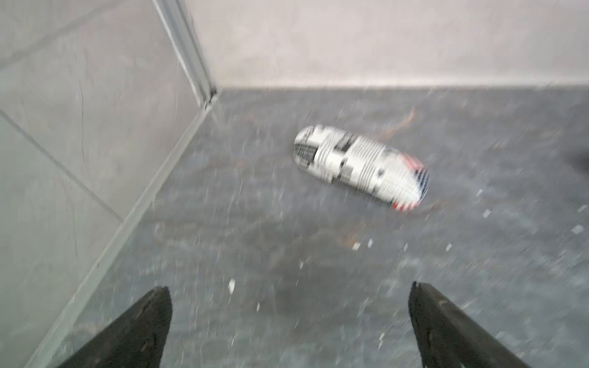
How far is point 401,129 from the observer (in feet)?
1.138

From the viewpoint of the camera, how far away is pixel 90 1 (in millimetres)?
290

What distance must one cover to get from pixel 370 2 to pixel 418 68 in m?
0.129

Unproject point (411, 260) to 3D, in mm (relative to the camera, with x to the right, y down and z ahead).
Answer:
(111, 66, 246)

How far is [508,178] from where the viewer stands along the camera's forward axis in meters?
0.281

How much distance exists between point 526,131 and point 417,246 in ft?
0.717

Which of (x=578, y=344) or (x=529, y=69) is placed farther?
(x=529, y=69)

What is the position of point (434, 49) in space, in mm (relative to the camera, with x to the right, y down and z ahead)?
(222, -199, 380)

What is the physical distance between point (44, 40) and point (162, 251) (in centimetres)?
24.9

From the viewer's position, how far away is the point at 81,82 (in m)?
0.293

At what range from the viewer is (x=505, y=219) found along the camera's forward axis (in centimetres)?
25.6

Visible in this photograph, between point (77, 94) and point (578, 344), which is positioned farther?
point (77, 94)

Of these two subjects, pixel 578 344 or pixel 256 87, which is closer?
pixel 578 344

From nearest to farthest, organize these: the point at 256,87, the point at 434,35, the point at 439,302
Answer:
the point at 439,302 → the point at 434,35 → the point at 256,87

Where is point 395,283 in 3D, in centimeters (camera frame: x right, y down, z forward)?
(9.2, 8.3, 23.6)

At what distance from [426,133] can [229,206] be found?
0.903ft

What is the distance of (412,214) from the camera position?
27.1 centimetres

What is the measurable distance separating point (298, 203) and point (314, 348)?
0.135 m

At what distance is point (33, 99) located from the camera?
252 millimetres

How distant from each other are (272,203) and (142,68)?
0.295 m

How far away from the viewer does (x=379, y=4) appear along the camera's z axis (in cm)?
35.0

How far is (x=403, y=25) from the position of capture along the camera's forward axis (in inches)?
14.36

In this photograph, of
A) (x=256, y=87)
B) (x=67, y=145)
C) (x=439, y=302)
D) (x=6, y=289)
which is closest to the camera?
(x=439, y=302)
